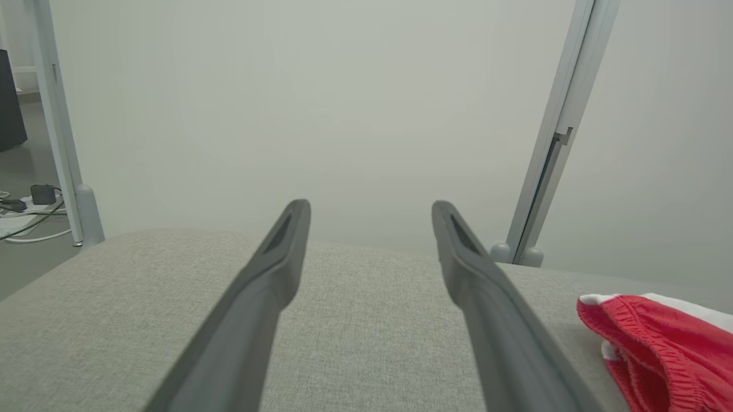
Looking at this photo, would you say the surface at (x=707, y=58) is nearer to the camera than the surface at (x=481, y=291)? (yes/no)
no
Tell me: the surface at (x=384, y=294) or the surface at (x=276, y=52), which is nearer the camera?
surface at (x=384, y=294)
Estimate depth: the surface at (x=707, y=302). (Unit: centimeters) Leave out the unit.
34.7
